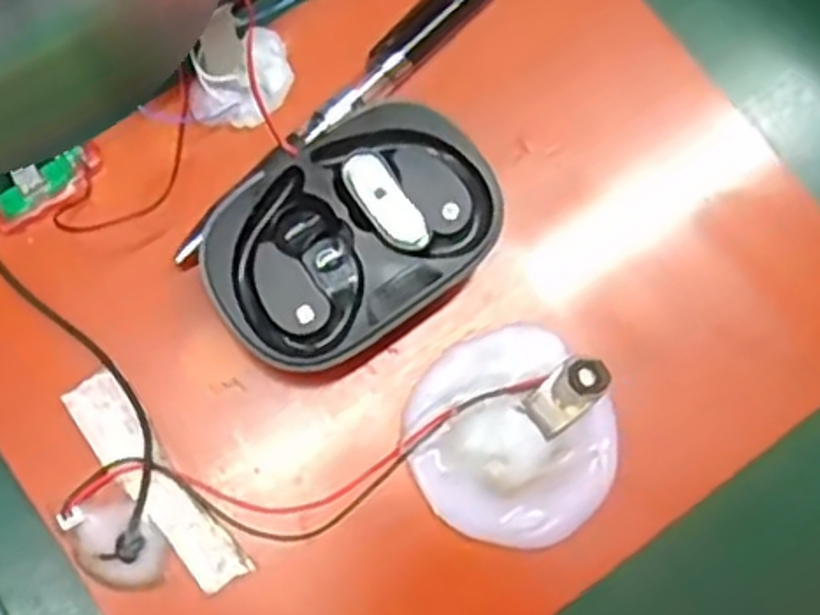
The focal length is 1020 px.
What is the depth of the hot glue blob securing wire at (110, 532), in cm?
30.0
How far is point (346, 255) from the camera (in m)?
0.288
